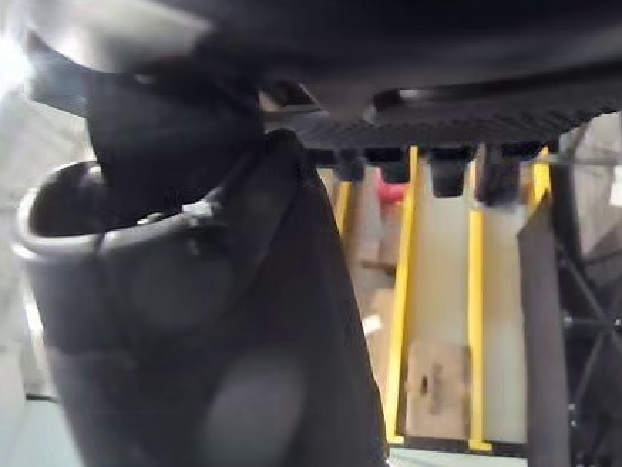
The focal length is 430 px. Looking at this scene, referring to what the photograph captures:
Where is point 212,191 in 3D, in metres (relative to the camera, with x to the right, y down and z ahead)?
(-0.012, -0.005, 0.057)

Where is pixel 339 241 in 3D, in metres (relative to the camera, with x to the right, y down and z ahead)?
(0.005, 0.001, 0.077)

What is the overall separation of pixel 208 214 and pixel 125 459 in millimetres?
33

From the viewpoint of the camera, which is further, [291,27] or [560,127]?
[560,127]

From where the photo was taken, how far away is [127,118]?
6.1 cm

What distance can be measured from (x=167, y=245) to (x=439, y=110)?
4.1 centimetres

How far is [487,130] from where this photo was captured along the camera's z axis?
71mm

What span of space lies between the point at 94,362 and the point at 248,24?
42 mm

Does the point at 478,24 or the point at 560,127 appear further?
the point at 560,127

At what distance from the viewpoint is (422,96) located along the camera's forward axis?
5.8 cm

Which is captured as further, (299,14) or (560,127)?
(560,127)

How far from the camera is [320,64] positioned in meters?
0.051

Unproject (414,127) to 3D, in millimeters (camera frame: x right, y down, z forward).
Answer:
(18, -18, 72)

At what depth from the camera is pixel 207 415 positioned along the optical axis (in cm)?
5.9

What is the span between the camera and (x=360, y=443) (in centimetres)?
7.3

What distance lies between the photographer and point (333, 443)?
0.069m

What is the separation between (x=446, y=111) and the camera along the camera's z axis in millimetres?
62

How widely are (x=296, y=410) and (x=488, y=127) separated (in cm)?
5.5

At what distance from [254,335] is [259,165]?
0.022 metres

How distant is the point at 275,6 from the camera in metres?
0.047

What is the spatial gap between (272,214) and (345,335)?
2.3cm
